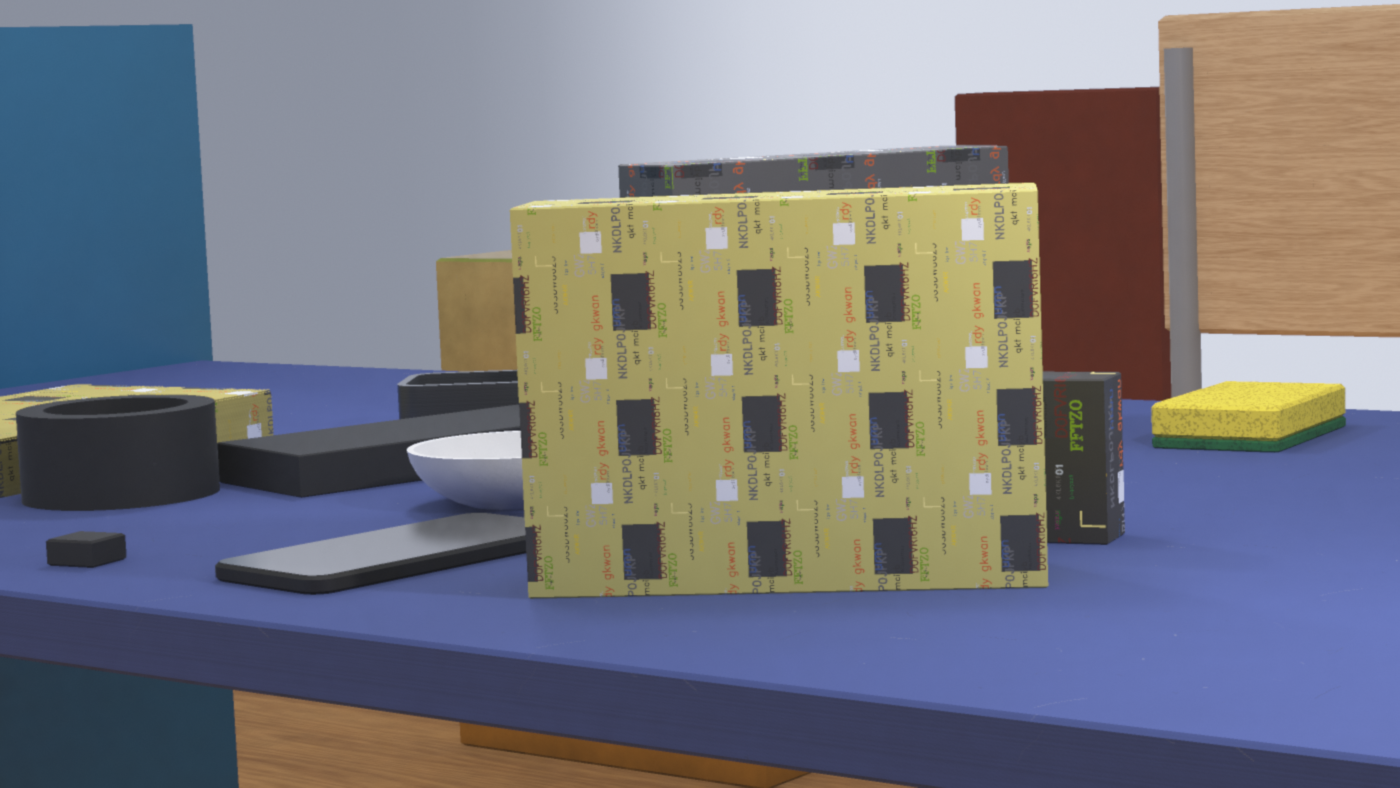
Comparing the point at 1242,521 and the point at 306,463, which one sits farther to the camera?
the point at 306,463

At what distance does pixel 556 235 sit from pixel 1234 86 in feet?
5.02

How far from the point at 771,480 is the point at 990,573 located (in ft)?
0.31

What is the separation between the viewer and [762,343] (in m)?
1.14

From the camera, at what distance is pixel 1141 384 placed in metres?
4.38

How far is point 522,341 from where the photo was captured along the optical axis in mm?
1154

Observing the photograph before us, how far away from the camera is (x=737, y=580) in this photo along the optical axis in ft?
3.79

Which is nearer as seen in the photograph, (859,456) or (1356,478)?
(859,456)

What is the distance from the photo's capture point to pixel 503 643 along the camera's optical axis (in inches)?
42.41

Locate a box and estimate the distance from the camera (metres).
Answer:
(781, 392), 1.145 metres

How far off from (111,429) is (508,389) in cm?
28.1

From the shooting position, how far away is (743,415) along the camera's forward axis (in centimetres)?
114.8

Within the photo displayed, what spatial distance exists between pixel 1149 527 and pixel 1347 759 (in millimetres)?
425

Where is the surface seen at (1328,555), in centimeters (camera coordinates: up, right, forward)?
(-6.8, 26.3, 119.1)

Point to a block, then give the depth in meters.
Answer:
[86, 549], 1.286 meters

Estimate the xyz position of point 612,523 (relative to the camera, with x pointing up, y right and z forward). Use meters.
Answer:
(-0.053, -0.036, 1.159)

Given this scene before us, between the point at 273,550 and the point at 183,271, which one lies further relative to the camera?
the point at 183,271

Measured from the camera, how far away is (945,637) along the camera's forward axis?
1.05m

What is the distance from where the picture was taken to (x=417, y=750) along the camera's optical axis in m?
3.51
